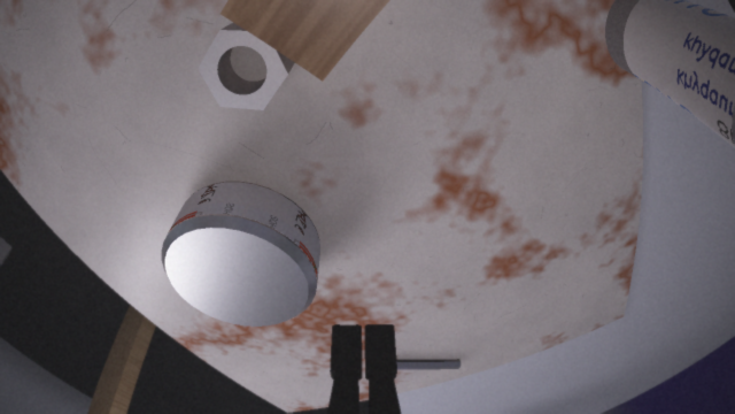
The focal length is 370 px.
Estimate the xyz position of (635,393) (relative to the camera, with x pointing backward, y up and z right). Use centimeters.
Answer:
(-46.9, -33.1, 47.6)

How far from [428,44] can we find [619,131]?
0.118 meters

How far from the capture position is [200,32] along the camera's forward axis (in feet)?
0.435

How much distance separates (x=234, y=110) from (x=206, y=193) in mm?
44

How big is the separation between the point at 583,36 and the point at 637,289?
0.798ft

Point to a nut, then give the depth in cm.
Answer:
(236,85), 13.9 cm

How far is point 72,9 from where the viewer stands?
116 mm

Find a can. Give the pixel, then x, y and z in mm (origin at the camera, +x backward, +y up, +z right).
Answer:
[242,254], at (-163, -22, -58)

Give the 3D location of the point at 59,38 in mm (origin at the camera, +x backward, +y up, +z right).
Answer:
(-122, 83, -153)

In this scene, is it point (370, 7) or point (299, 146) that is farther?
point (299, 146)

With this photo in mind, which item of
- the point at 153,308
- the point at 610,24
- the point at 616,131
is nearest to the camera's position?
the point at 610,24

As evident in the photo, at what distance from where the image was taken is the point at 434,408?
38.2 centimetres

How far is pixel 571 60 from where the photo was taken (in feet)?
0.469

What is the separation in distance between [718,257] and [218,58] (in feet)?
1.445

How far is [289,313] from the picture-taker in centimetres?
19.2

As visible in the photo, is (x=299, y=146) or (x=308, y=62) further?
(x=299, y=146)

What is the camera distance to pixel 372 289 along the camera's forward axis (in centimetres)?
23.4

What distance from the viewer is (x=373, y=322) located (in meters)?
0.258

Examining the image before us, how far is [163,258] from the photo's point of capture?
16.7 centimetres
